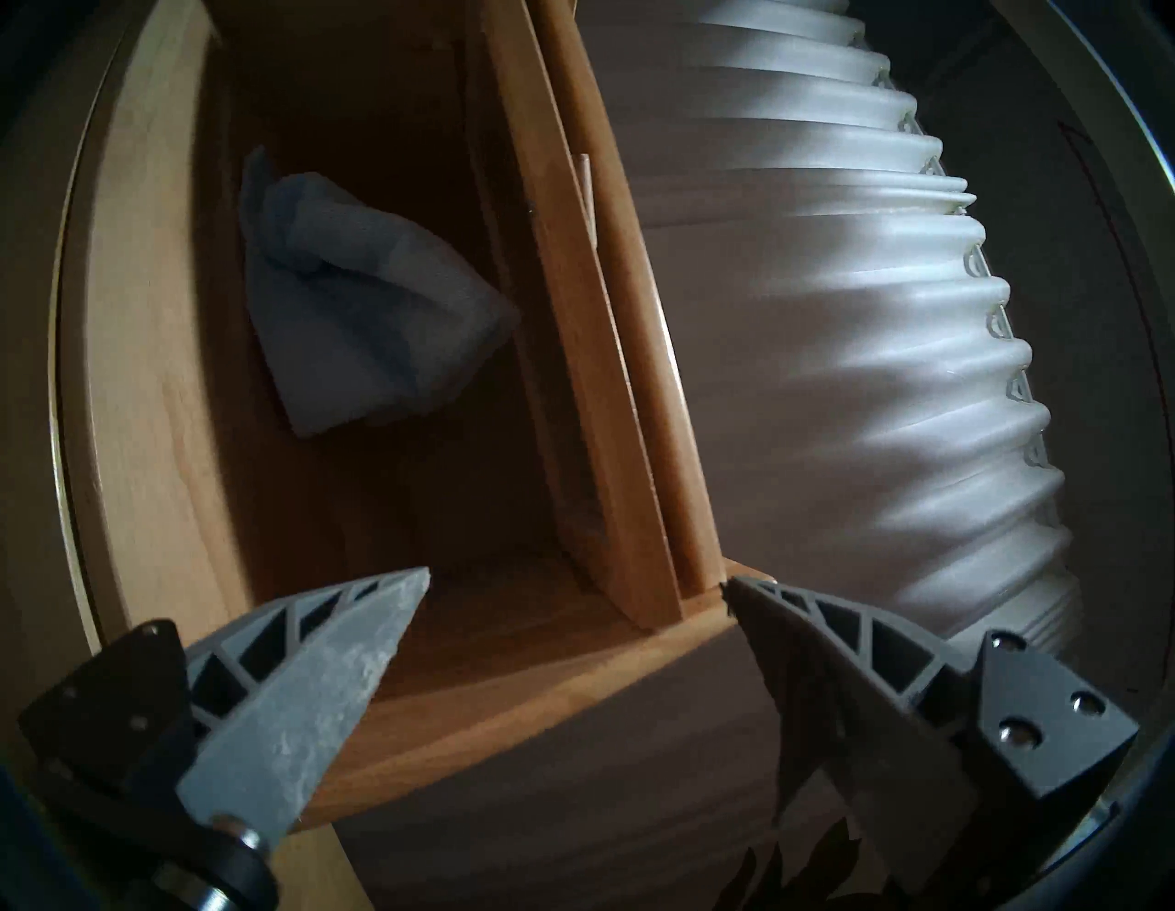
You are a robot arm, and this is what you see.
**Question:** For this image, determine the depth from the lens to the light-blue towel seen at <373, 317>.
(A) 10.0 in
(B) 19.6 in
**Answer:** A

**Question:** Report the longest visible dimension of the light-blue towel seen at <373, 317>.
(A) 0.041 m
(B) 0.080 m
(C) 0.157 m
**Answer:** C

